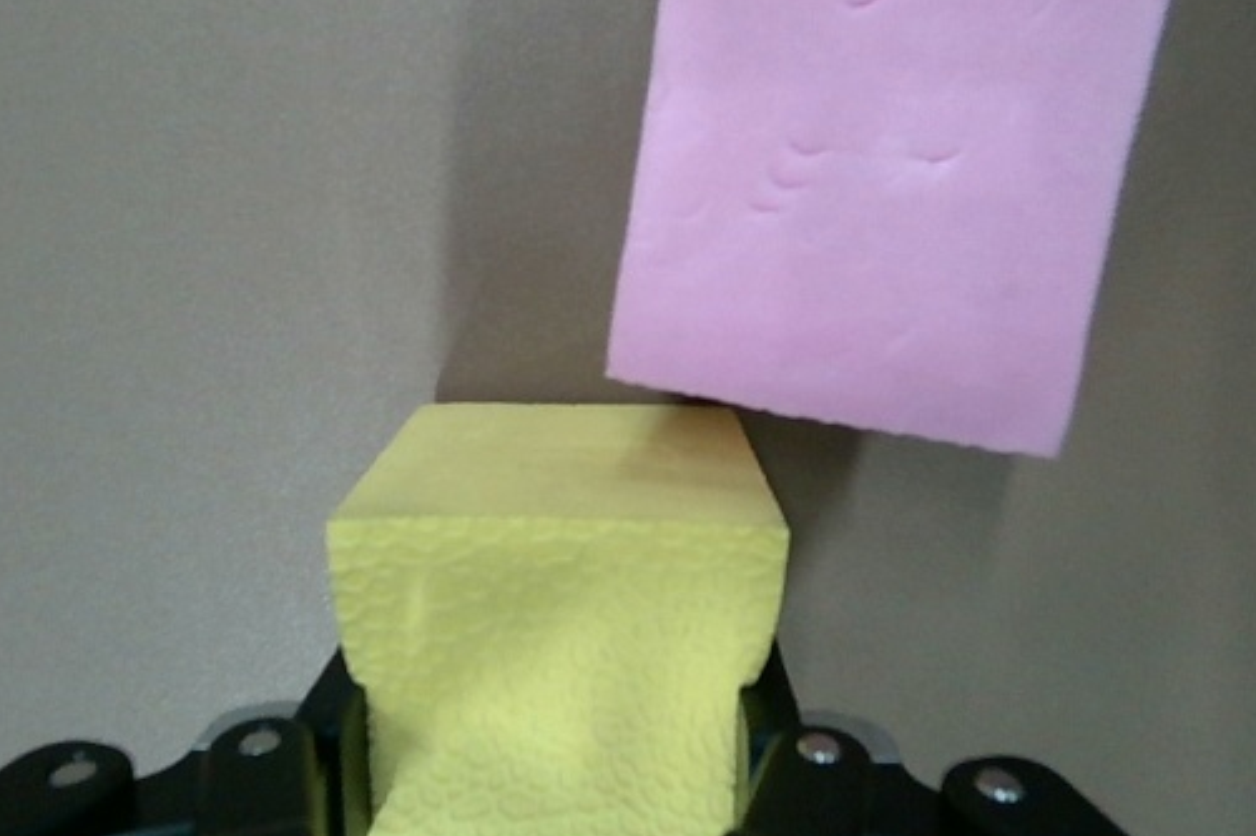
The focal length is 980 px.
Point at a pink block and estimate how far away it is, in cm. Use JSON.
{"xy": [895, 104], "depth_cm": 11.9}
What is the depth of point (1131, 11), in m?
0.115
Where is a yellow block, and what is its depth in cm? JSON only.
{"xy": [558, 576], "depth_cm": 12.3}
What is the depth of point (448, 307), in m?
0.184
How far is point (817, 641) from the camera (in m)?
0.194
